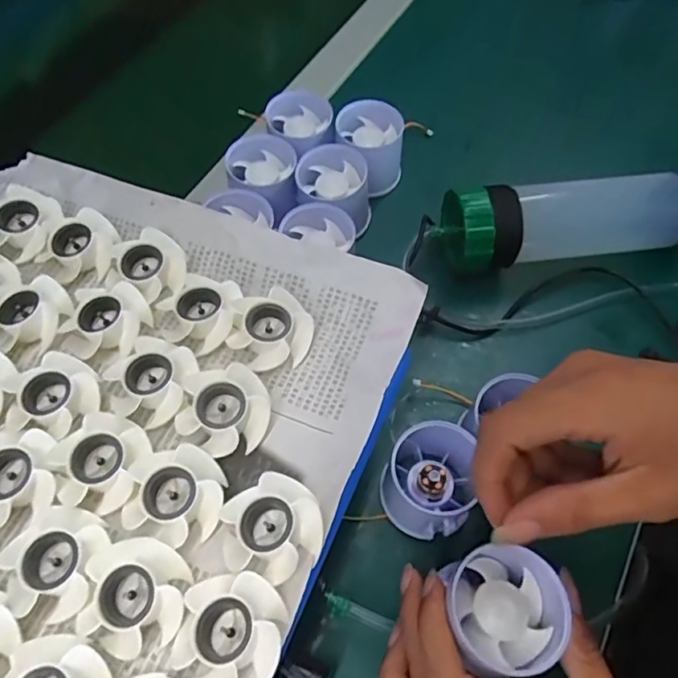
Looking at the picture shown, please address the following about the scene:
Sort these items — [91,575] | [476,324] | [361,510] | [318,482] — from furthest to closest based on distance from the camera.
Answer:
[476,324] > [361,510] > [318,482] > [91,575]

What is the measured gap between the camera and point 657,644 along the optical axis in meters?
0.372

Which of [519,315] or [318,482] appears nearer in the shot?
[318,482]

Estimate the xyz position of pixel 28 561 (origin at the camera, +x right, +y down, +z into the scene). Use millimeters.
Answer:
(-127, 91, 232)

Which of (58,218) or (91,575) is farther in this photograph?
(58,218)

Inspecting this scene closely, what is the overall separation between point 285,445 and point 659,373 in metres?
0.163

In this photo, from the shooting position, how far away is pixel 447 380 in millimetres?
384

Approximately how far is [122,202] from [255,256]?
90 mm

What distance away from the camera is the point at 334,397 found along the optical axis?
28.3cm

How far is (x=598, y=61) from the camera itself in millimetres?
793

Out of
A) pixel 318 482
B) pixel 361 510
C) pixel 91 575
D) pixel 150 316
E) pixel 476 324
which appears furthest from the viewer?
pixel 476 324

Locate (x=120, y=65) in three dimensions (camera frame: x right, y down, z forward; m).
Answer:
(-0.457, -0.571, 1.184)

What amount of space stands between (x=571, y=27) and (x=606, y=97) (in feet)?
0.742

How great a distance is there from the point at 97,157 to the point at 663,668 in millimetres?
1365

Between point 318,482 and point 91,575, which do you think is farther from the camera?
point 318,482

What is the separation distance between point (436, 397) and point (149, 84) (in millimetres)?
1156

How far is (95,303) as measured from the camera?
0.957ft

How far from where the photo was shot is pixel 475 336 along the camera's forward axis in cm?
39.5

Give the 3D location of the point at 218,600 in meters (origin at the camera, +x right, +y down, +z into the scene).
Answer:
(-0.047, 0.102, 0.222)

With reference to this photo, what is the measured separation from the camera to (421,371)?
1.270ft

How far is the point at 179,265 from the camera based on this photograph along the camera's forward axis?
30.9cm

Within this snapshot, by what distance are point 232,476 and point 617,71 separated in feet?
2.795

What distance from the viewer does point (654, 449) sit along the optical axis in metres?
0.204
